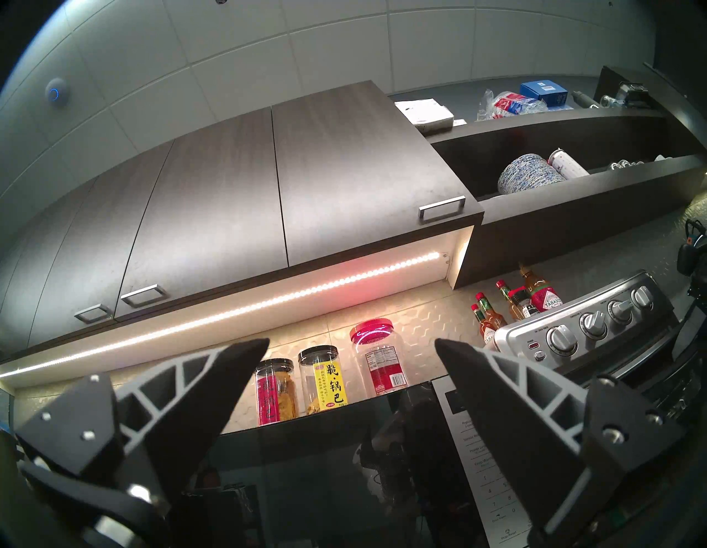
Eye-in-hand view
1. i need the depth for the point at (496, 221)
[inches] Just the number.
24.8
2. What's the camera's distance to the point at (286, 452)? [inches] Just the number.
13.2
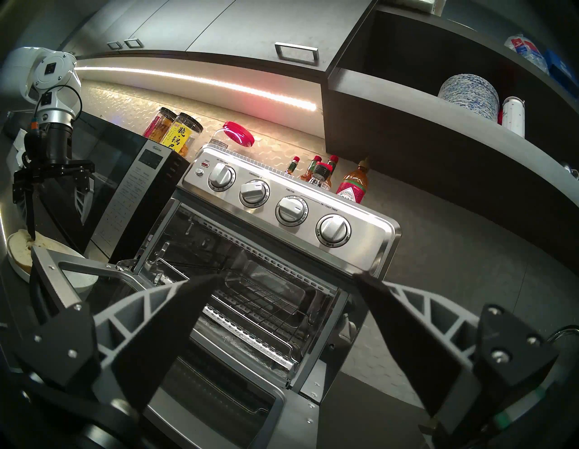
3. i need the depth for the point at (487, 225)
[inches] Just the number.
24.0
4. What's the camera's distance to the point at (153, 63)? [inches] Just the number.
29.1
